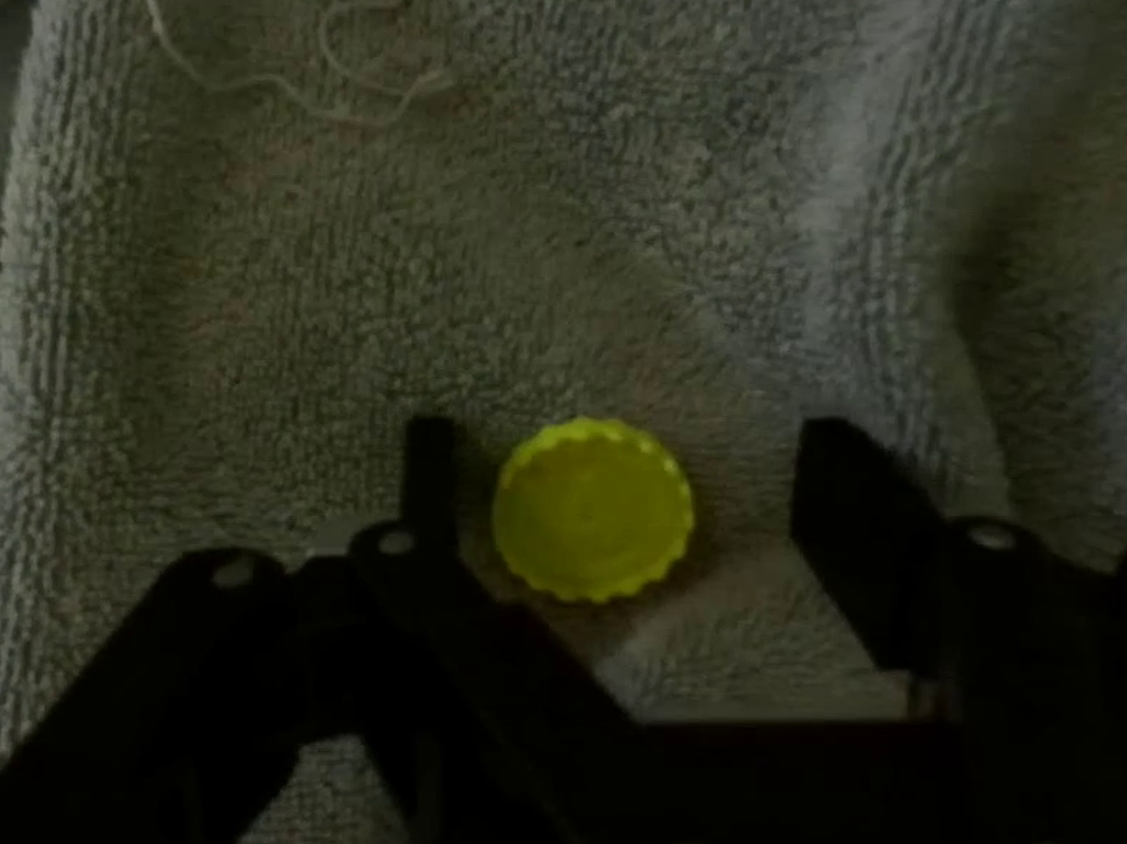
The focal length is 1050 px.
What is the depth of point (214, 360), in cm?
15.9
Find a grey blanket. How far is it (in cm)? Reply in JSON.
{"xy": [876, 155], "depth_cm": 14.3}
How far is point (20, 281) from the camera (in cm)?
15.1
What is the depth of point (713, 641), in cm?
15.7
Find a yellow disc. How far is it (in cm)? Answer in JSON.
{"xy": [590, 506], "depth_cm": 15.8}
